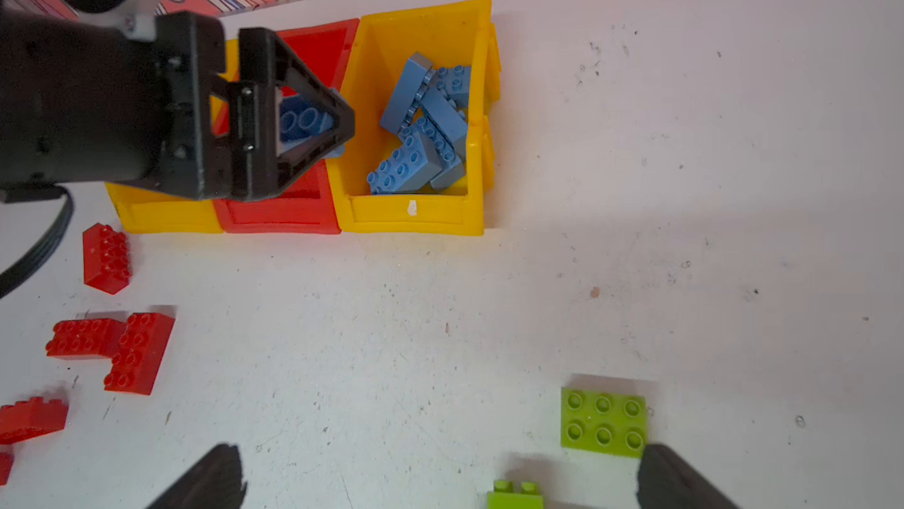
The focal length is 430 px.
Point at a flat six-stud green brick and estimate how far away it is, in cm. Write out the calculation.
Pixel: (605, 418)
Edge pixels: (561, 418), (647, 428)
Apparent size = √((647 − 561)² + (428 − 418)²) = 87 px
True size ≈ 4.8 cm
Depth = focal length × true size ÷ apparent size = 430 × 4.8 ÷ 87 = 23.7 cm
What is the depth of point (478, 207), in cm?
31.1
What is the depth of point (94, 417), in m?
0.376
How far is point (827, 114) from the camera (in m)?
0.314
